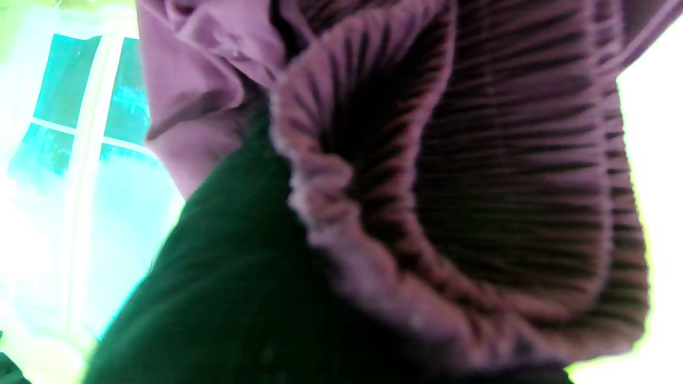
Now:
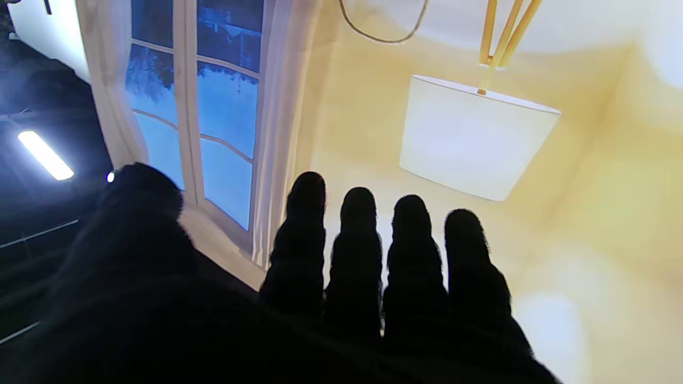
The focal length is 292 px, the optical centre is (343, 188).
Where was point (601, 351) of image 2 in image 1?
out of view
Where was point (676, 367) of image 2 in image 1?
out of view
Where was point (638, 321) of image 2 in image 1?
out of view
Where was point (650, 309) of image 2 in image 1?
out of view
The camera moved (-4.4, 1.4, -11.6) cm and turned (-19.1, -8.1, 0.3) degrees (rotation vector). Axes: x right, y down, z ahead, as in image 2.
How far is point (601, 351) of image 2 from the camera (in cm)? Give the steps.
Same point in image 1: out of view, so can't triangulate
Depth by eye ≈ 46.2 cm
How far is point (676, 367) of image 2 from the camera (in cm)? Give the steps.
Same point in image 1: out of view, so can't triangulate
Depth by eye ≈ 42.0 cm
